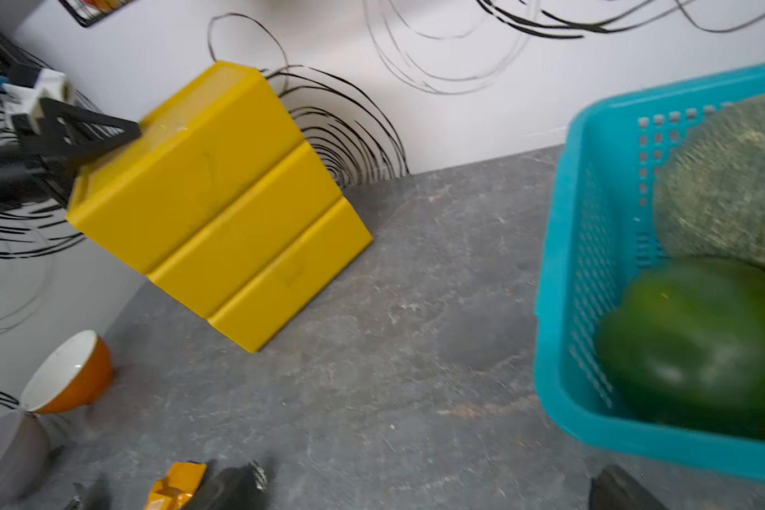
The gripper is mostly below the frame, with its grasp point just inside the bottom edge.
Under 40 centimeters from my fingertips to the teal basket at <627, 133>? Yes
